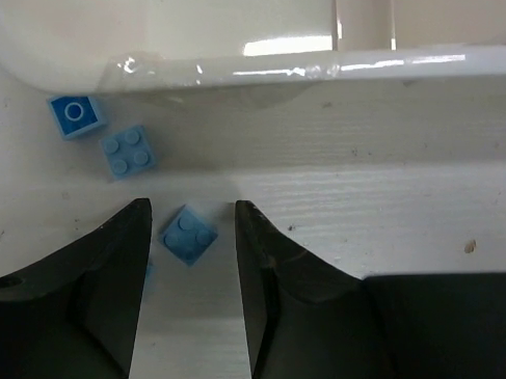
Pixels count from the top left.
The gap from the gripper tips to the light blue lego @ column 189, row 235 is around 1 cm.
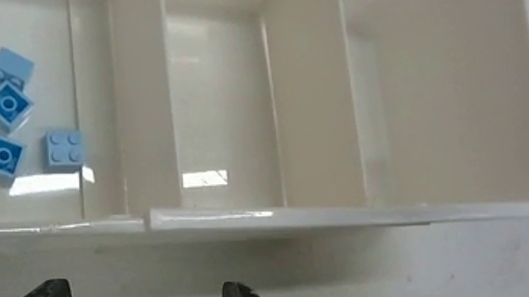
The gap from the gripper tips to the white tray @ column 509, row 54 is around 23 cm.
